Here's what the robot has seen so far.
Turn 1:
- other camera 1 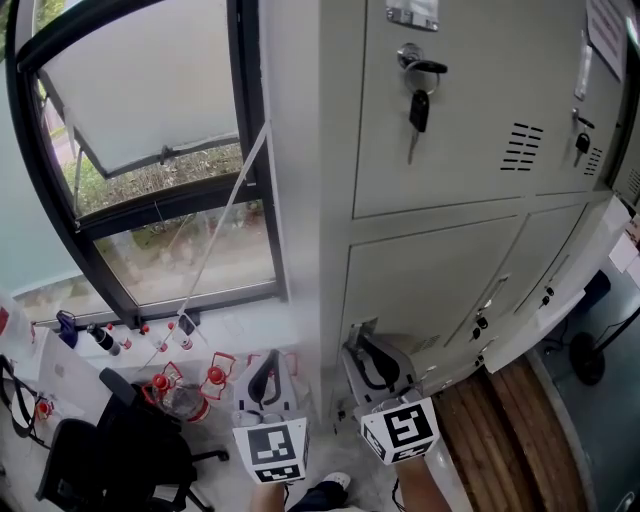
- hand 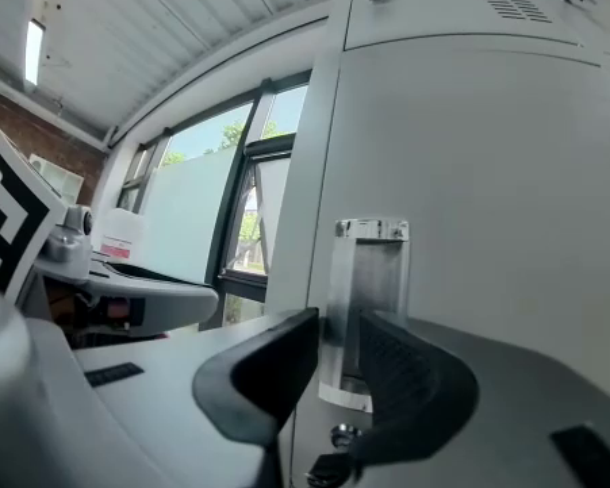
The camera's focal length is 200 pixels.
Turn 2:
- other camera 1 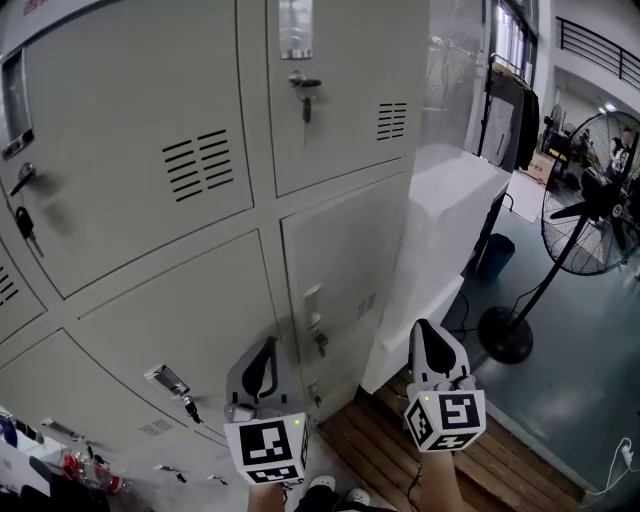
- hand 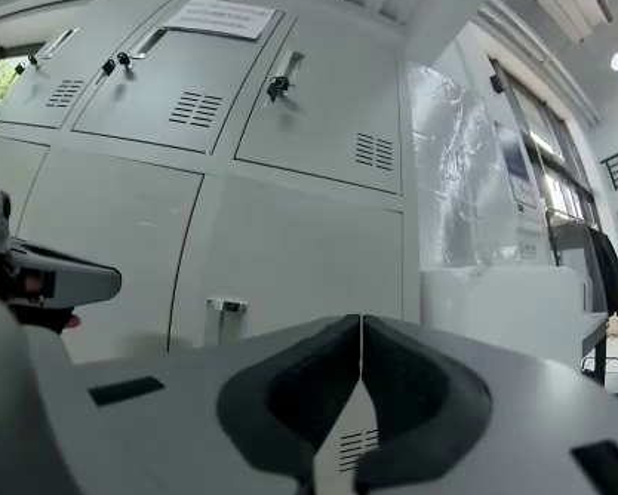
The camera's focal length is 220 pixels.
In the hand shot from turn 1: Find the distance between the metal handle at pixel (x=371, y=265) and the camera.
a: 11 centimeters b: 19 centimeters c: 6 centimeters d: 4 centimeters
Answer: a: 11 centimeters
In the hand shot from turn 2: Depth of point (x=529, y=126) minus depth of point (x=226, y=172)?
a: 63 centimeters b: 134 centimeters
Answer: b: 134 centimeters
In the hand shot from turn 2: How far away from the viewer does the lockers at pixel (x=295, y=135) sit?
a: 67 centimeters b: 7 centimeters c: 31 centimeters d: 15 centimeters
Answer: c: 31 centimeters
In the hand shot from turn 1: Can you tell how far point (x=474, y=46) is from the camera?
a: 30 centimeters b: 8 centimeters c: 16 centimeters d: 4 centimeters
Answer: b: 8 centimeters
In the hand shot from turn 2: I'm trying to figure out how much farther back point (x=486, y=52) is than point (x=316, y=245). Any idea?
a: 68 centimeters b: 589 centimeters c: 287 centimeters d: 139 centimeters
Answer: d: 139 centimeters
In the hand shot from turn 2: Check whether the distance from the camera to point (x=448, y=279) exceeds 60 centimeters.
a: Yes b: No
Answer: b: No
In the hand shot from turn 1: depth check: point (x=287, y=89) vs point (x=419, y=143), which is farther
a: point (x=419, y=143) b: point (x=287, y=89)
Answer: b: point (x=287, y=89)
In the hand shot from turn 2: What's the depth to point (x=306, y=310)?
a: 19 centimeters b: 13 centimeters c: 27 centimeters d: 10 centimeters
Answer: c: 27 centimeters
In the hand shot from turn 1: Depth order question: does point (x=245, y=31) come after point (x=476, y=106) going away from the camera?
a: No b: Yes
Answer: b: Yes
